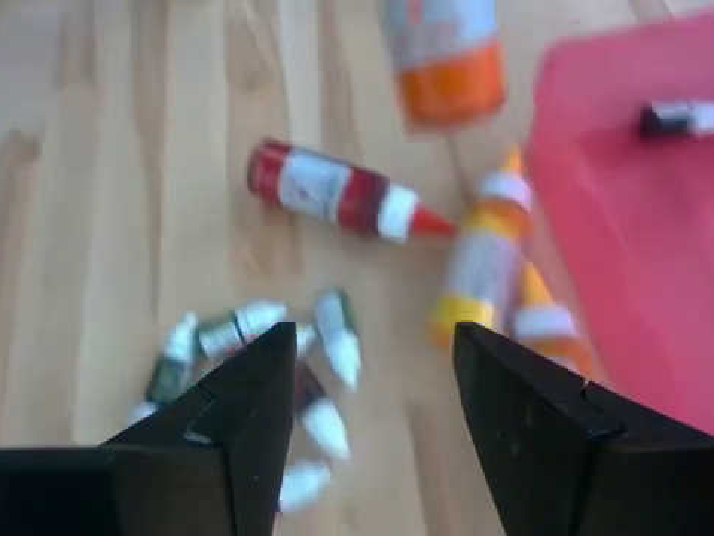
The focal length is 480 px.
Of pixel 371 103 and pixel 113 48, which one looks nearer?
pixel 371 103

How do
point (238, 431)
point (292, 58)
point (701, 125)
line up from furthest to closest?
point (292, 58) > point (701, 125) > point (238, 431)

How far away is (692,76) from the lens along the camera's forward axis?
0.274m

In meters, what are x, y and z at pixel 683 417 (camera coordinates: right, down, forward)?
(0.154, 0.070, 0.232)

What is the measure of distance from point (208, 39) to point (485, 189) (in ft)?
0.797

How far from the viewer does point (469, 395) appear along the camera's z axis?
0.098 m

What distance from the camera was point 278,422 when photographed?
85mm

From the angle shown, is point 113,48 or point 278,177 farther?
point 113,48

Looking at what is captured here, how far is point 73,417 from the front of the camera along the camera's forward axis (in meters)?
0.254

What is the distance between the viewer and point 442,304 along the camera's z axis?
234 mm

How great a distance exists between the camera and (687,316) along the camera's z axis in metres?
0.250

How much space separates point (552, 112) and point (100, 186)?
286 millimetres

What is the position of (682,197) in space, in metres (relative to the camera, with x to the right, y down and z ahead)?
(0.182, -0.040, 0.275)

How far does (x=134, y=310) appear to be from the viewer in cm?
27.6

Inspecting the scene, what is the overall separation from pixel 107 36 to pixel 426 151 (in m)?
0.269

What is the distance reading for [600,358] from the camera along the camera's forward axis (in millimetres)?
245

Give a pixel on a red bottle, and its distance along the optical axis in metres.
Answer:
(335, 191), 0.260 metres

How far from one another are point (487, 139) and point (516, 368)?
24.6cm
